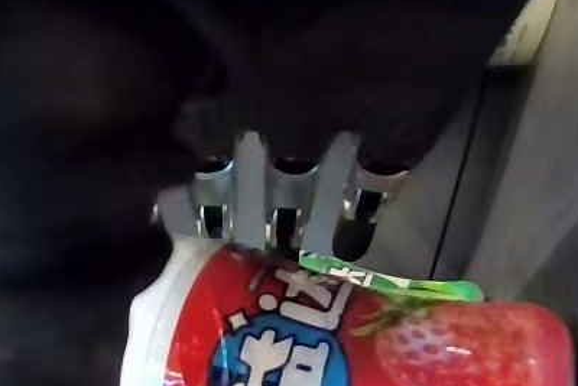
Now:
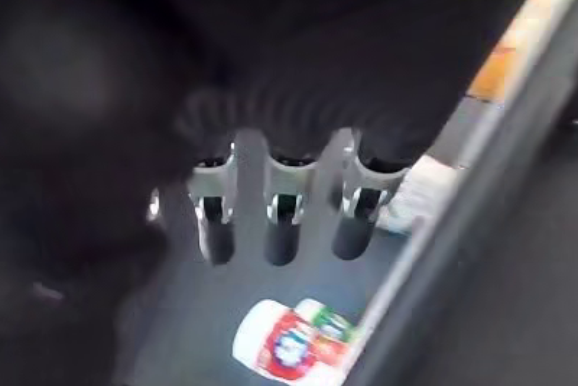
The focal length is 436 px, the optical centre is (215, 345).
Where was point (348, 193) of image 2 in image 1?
on the gripper
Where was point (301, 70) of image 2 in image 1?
on the gripper
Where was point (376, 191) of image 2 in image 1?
on the gripper
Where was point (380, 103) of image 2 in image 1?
on the gripper
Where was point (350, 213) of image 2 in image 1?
on the gripper
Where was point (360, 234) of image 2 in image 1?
on the gripper
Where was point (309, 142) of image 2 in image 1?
on the gripper
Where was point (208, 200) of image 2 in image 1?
on the gripper
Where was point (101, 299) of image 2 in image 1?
on the gripper
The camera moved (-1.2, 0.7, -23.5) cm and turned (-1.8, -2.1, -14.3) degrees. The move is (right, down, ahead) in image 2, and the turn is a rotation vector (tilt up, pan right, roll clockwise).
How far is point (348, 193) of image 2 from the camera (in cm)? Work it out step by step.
Same point in image 1: it moves with the camera, so can't triangulate
Estimated depth ≈ 14.1 cm
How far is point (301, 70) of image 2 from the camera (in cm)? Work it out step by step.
Same point in image 1: it moves with the camera, so can't triangulate
Estimated depth ≈ 6.0 cm
